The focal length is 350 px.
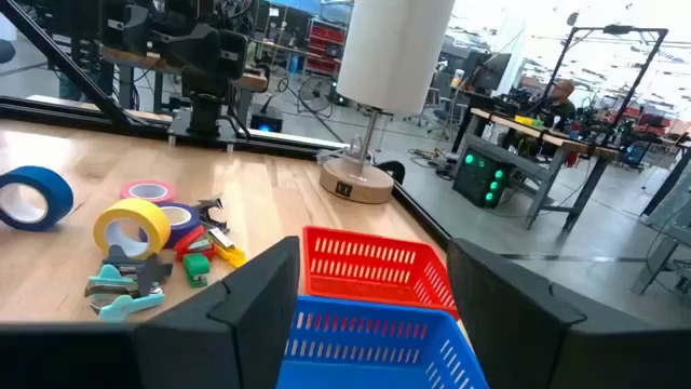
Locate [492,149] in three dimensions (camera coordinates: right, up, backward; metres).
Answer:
(1.523, 0.444, -3.537)

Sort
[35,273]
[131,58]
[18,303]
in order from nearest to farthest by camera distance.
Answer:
[18,303]
[35,273]
[131,58]

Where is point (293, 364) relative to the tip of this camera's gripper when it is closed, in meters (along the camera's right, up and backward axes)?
(-0.050, -0.118, -0.168)

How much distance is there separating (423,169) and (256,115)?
7.463 feet

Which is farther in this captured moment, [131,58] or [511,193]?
[511,193]

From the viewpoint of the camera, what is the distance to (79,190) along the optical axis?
0.44 meters

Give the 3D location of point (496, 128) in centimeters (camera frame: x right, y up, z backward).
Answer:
(184.5, 78.7, -419.1)

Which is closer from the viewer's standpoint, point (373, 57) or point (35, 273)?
point (35, 273)

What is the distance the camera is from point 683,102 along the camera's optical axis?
12.452ft

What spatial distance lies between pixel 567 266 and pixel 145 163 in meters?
3.01

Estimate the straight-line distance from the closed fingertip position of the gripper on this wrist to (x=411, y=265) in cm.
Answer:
31.4

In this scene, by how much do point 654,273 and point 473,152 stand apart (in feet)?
5.97

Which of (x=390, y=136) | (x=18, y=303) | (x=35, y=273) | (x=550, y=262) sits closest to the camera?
(x=18, y=303)

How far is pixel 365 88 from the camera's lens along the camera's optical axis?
550 millimetres

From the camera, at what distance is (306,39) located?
4.26 meters

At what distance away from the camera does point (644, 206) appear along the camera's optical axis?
14.423 ft

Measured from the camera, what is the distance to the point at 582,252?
3.03 meters

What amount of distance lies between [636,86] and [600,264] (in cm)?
201.2

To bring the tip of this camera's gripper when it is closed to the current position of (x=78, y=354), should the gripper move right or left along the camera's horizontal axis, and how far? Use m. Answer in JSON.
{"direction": "left", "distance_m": 0.036}

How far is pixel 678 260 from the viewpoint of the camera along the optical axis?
116.31 inches

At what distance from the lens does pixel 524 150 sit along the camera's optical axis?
140.67 inches

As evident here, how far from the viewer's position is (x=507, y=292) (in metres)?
0.07

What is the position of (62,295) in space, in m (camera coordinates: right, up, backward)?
(-0.232, -0.084, -0.286)

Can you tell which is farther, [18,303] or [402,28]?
[402,28]

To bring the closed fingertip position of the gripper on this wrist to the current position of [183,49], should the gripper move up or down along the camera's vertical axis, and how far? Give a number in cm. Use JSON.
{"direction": "up", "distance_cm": 20.5}

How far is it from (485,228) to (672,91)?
2.90 m

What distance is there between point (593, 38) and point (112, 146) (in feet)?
15.50
